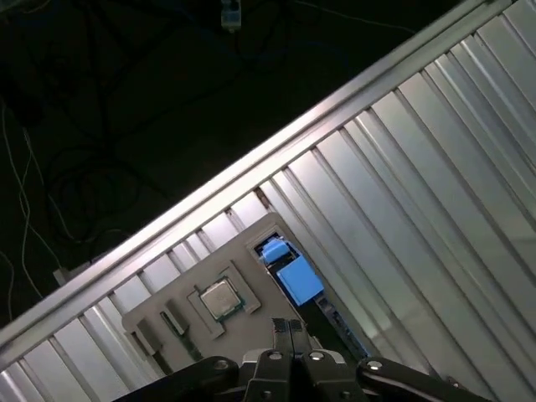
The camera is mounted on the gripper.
To fit around the processor chip at pixel [220, 297], the fingers should spread 33 mm.
The processor chip at pixel [220, 297] appears at a camera distance of 347 mm.
